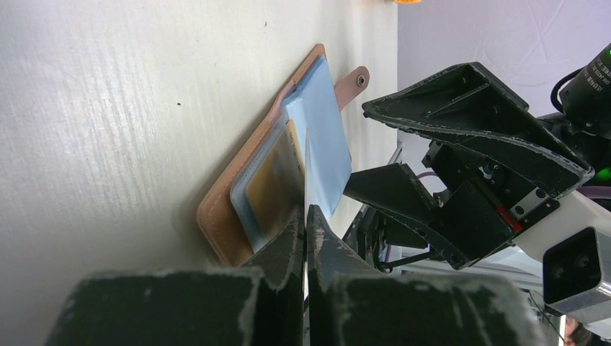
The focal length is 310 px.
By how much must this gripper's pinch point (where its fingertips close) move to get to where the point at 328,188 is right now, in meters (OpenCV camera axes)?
(0.015, -0.009, 0.064)

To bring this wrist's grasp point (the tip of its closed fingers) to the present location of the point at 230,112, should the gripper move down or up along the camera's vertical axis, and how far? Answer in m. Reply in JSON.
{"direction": "up", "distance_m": 0.044}

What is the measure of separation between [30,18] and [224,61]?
0.065m

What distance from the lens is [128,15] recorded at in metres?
0.085

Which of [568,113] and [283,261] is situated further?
[568,113]

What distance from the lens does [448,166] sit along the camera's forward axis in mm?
262

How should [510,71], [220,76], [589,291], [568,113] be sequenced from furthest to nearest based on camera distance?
[510,71], [568,113], [589,291], [220,76]

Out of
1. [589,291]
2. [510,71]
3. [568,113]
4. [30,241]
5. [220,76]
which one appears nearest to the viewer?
[30,241]

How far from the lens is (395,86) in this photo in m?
0.557

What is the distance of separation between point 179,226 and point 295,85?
107 millimetres

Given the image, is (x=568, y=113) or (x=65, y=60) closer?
(x=65, y=60)

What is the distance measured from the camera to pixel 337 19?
24.9cm

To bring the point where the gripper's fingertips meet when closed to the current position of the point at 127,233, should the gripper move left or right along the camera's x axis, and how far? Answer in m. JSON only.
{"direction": "left", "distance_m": 0.050}

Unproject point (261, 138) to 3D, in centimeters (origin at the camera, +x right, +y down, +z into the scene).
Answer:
(-2.3, -1.7, 14.4)

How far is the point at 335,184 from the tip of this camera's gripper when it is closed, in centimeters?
7.6

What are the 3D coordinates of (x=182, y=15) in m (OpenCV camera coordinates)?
(-0.043, -0.053, 0.103)

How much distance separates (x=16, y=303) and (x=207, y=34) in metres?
0.096

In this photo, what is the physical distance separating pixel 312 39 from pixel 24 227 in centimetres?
18.1

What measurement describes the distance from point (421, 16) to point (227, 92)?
0.598 meters

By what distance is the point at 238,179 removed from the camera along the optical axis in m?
0.126

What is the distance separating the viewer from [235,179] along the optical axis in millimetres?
125

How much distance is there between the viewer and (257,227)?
5.46 inches

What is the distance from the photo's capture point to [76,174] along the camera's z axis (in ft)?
0.246

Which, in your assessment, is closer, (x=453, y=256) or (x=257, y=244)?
(x=257, y=244)

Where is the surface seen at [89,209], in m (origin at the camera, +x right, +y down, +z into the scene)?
(-0.056, 0.009, 0.079)

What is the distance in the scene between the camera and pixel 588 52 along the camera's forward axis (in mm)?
522

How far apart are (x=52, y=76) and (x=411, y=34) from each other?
2.150 ft
